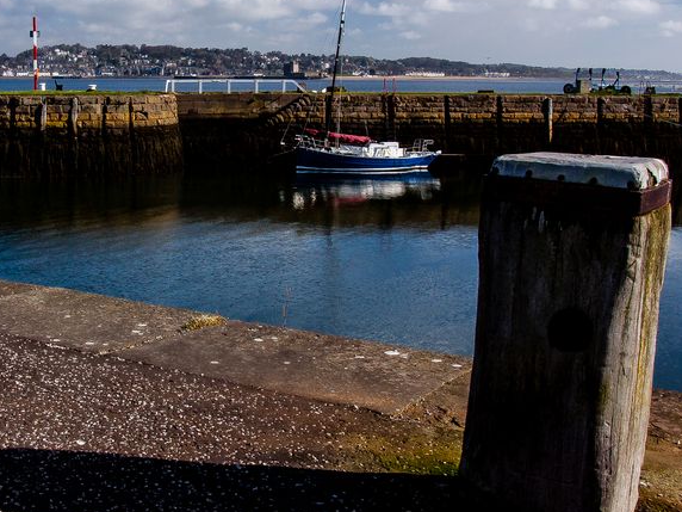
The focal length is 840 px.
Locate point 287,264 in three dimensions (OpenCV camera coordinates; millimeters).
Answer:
(-1293, 196, 20281)

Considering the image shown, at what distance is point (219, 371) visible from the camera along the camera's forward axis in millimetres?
5431

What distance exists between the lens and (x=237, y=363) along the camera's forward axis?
18.4 feet

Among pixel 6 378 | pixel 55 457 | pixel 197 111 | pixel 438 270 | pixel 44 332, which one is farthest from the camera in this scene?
pixel 197 111

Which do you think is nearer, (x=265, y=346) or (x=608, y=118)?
(x=265, y=346)

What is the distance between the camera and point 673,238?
24.8 m

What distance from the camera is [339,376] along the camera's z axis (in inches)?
215

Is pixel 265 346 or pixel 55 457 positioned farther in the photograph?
pixel 265 346

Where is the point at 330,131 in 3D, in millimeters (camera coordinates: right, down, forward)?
(-537, -6247, 42306)

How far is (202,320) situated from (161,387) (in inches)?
56.4

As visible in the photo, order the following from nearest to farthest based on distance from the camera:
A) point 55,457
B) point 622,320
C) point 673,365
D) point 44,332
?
point 622,320
point 55,457
point 44,332
point 673,365

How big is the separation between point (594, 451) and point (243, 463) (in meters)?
1.65

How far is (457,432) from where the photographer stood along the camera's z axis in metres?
4.67

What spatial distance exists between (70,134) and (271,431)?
33.4m

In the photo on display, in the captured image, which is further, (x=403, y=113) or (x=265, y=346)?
(x=403, y=113)

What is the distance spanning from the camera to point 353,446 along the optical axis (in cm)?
443

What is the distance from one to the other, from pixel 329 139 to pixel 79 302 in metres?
34.0

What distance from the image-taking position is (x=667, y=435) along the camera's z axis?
4.84 metres

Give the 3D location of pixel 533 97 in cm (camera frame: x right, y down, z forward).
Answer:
(933, -779, 4213)

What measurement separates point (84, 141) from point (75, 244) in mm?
14856

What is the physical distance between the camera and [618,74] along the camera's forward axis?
50.9 meters

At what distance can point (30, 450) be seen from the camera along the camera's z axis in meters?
4.22

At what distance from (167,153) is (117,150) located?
2757 millimetres
